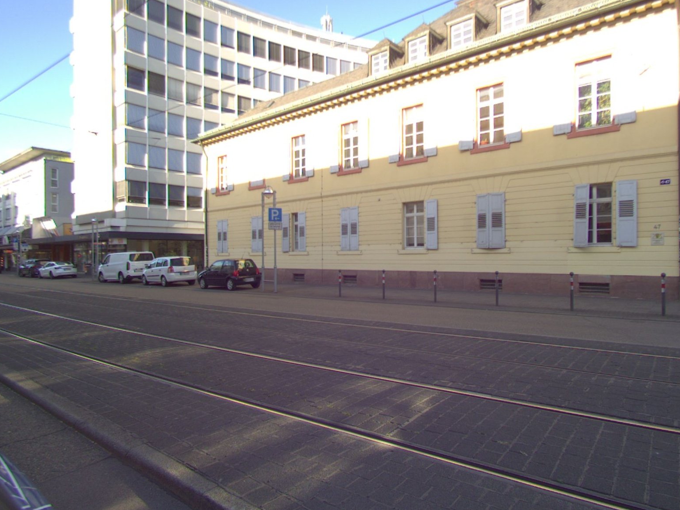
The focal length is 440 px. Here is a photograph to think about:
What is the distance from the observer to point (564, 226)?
48.2 feet

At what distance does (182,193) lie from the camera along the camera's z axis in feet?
136

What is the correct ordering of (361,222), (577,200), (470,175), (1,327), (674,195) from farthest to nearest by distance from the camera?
(361,222), (470,175), (577,200), (674,195), (1,327)

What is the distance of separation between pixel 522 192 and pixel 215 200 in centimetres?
1950

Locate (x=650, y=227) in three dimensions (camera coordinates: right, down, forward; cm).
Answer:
(948, -82, 1305)

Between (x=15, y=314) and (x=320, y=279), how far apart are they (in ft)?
41.6

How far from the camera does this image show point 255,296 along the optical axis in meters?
18.3

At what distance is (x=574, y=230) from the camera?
14460mm

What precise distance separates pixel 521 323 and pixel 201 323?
23.0 ft

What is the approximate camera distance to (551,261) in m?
14.9

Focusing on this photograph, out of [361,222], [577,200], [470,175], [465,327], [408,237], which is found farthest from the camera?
[361,222]

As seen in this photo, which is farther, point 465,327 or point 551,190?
point 551,190

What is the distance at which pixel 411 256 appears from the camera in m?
18.7

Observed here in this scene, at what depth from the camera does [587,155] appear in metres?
14.1

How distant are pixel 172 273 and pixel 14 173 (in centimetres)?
5052

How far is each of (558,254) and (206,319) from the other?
1160 cm

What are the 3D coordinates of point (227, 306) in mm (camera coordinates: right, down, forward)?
(-3694, 1637, 14568)

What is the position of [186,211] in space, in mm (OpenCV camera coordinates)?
(-14423, -3927, 41627)

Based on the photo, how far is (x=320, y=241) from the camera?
22274 mm

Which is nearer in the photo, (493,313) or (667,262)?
(493,313)

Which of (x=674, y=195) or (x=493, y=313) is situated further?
(x=674, y=195)

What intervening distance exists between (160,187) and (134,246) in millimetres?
8474

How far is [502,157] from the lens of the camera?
631 inches
